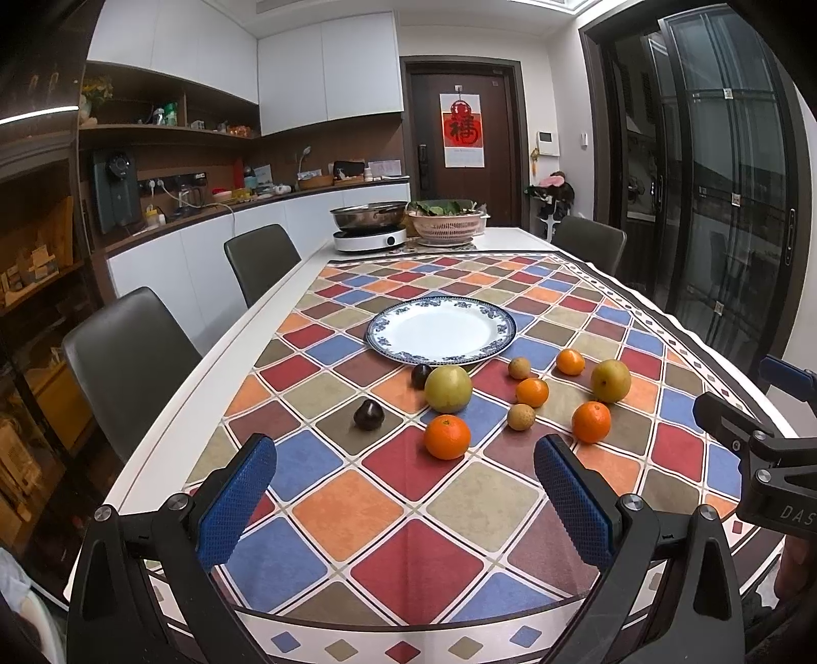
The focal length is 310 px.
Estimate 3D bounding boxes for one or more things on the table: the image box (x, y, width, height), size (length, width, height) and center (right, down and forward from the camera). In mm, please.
1. dark purple fruit: [353, 399, 32, 32]; [24, 21, 23]; [-38, 84, 295] mm

